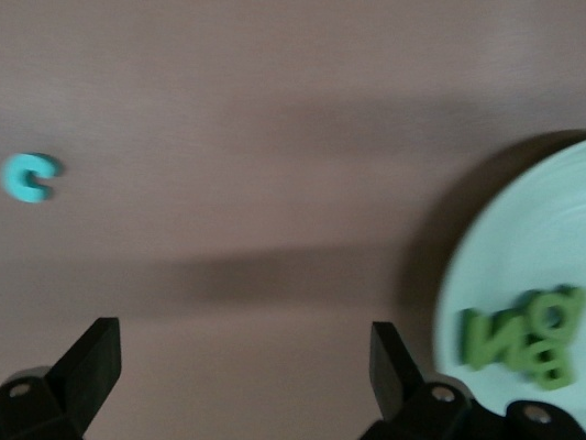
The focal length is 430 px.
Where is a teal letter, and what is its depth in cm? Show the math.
Location: (29, 178)
Opposite edges: (17, 198), (38, 154)
Apparent span = √((38 − 17)² + (198 − 154)²) = 49 px
Real span ≈ 2.5 cm
Depth = focal length × real span ÷ apparent span = 430 × 2.5 ÷ 49 = 21.9 cm
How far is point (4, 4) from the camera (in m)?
0.211
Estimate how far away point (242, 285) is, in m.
0.231
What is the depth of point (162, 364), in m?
0.236
